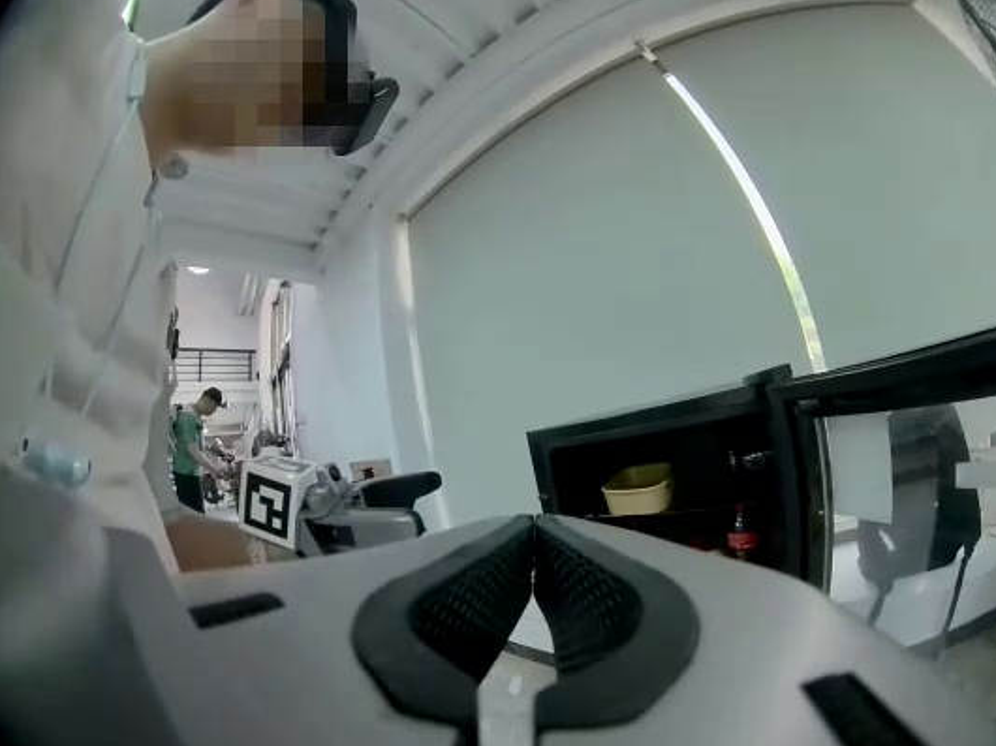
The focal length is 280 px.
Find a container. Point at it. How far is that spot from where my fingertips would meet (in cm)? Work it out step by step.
Where the fingertips would meet: at (522, 516), depth ~ 10.7 cm
Container: at (639, 491), depth ~ 43.0 cm
Forward = object depth - fingertip depth = 43.0 - 10.7 = 32.3 cm
Right of the fingertips ~ 16.9 cm
Down from the fingertips ~ 12.2 cm
Distance = sqrt(forward**2 + right**2 + down**2) = sqrt(32.3**2 + 16.9**2 + 12.2**2) = 38.4 cm
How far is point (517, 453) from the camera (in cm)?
126.0
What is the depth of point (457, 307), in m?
1.444
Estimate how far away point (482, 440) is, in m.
1.375
